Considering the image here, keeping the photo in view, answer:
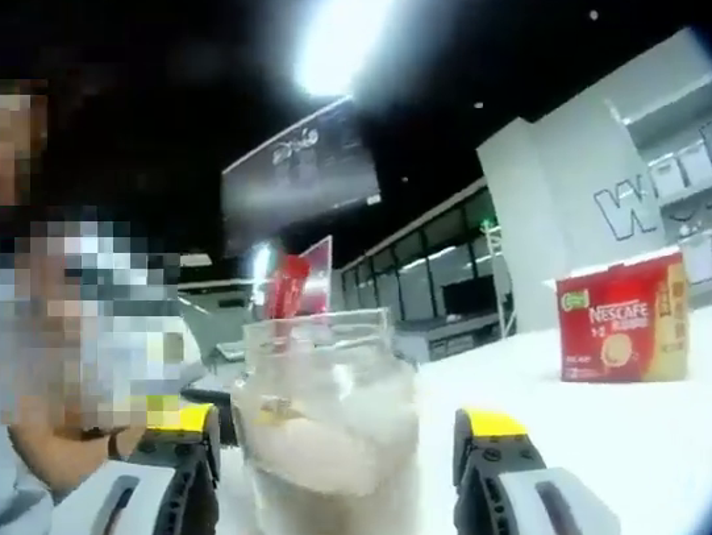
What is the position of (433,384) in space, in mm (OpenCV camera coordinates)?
(209, 304, 669)

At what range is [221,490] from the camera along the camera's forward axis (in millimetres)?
175

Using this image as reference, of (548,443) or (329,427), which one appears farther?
(548,443)

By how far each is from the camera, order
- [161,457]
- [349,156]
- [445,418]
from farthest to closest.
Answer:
[349,156]
[445,418]
[161,457]

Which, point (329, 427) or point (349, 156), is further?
point (349, 156)

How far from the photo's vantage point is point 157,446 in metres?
0.056

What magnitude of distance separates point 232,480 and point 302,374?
0.792 ft

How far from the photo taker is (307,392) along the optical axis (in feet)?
0.252

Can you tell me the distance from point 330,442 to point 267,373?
1.15 inches

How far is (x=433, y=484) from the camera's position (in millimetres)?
204

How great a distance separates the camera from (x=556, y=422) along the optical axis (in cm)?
28.3

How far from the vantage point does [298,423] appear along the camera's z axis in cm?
7.3

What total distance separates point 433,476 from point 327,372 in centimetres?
24.8

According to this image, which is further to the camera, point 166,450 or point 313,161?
point 313,161

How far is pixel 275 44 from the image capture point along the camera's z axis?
1.390m

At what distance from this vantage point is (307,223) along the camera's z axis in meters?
0.824

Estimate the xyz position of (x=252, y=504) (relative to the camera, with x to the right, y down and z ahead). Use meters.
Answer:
(-0.087, 0.206, 0.164)

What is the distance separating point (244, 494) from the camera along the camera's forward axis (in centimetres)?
17.7

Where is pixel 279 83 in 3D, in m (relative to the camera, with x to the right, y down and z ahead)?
(-0.561, -1.436, 1.755)

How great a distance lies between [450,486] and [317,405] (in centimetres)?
23.0

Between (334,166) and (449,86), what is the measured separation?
1.716 m

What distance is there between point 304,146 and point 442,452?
2.998ft

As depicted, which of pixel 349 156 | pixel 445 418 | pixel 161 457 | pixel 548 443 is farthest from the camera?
pixel 349 156
